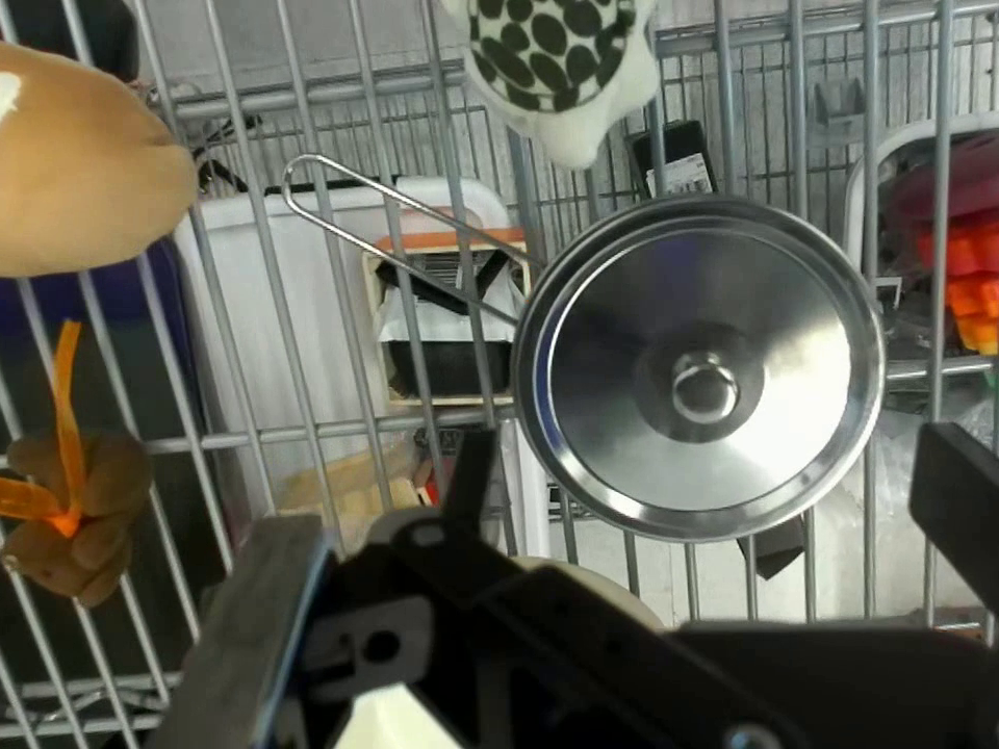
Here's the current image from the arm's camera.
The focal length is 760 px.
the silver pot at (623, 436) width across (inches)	3.8
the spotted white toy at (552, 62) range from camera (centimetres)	18.6
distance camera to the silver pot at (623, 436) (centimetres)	20.8
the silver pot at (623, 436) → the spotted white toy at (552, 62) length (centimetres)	9.7
